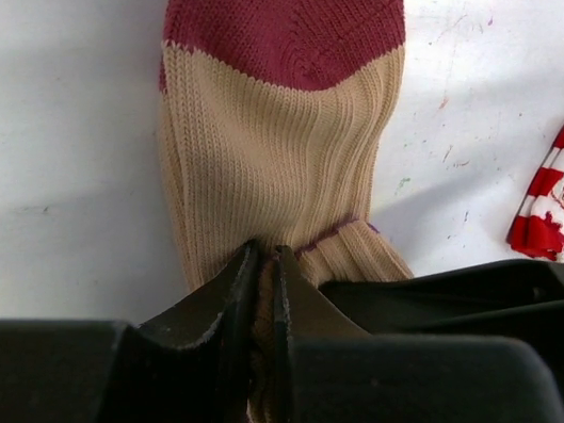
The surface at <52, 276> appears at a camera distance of 11.6 cm.
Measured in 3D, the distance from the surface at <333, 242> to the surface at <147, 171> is 7.0 cm.
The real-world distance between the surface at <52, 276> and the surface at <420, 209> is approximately 16.3 cm.
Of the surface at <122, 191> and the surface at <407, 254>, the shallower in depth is the surface at <122, 191>.
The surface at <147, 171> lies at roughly 12.0 cm from the camera.
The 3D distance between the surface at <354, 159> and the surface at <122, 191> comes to 7.6 cm.
